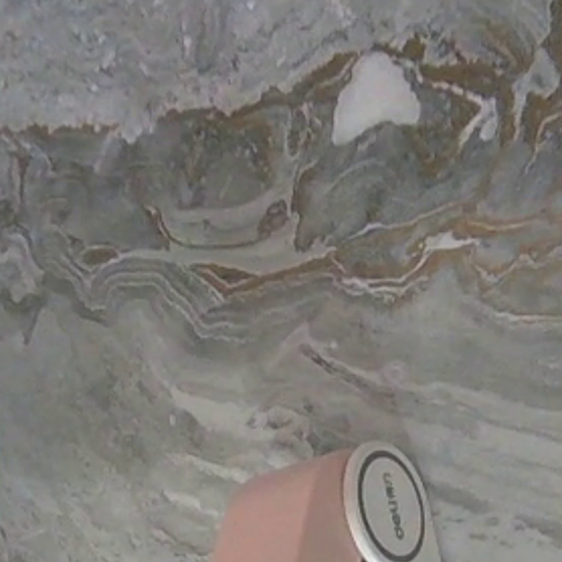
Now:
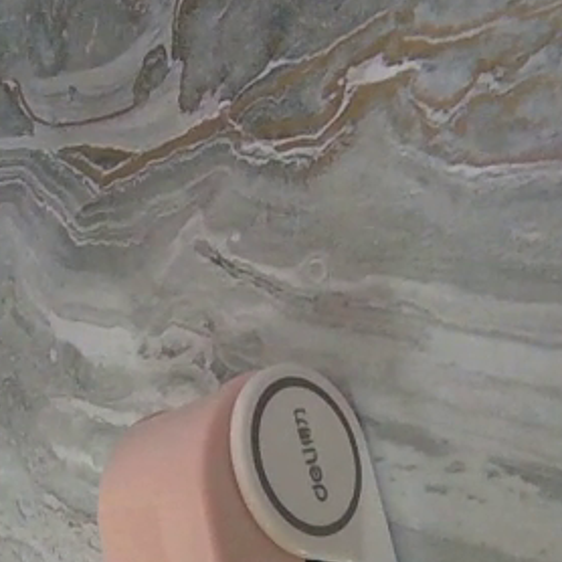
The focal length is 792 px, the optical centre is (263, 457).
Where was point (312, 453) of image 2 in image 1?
[394, 505]
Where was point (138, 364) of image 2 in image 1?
[246, 432]
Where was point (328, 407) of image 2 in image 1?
[404, 473]
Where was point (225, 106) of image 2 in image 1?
[331, 250]
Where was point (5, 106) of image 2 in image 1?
[145, 226]
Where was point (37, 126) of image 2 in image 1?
[173, 244]
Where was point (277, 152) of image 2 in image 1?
[370, 288]
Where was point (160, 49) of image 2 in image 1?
[282, 203]
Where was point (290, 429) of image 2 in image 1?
[381, 487]
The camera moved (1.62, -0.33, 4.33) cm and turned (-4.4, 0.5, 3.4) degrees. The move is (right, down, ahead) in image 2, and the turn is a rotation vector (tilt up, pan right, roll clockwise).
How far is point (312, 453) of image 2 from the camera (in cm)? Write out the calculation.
Same point in image 1: (394, 505)
Lens distortion: small
Without the rotation = (394, 505) rotated by (4.4, -0.5, -3.4) degrees = (388, 437)
Parallax in x = 388 - 312 = 76 px
Pixels from centre = 388 - 263 = 125 px
Depth = (focal length × move right - pixels from centre × move ahead) / parallax = (792 × 1.62 - 125 × 4.33) / 76 = (1283.04 - 541.25) / 76 = 741.79 / 76 = 9.8 cm
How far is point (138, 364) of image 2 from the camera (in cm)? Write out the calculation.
Same point in image 1: (246, 432)
Lens distortion: small
Without the rotation = (246, 432) rotated by (4.4, -0.5, -3.4) degrees = (236, 372)
Parallax in x = 236 - 138 = 98 px
Pixels from centre = 236 - 263 = -27 px
Depth = (focal length × move right - pixels from centre × move ahead) / parallax = (792 × 1.62 - (-27) × 4.33) / 98 = (1283.04 - (-116.91)) / 98 = 1399.95 / 98 = 14.3 cm
